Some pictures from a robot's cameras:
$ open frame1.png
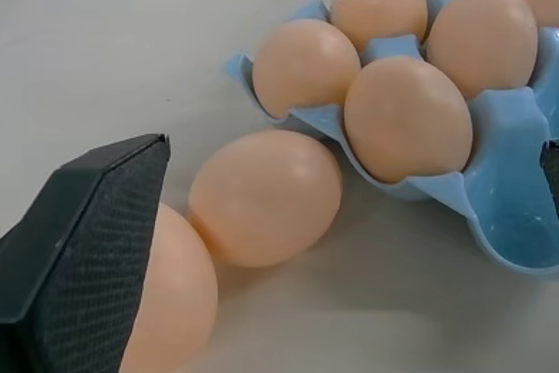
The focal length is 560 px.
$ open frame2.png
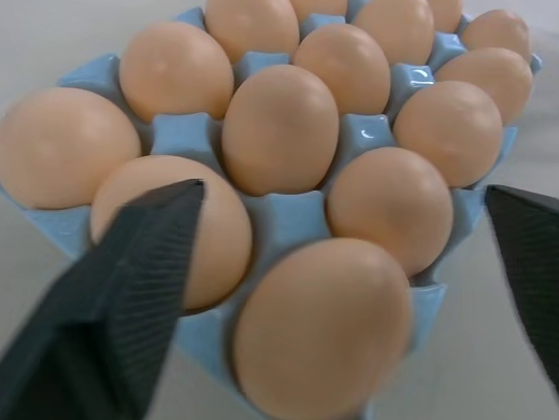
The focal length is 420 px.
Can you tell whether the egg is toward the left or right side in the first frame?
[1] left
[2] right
2
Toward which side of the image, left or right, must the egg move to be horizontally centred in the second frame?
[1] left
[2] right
2
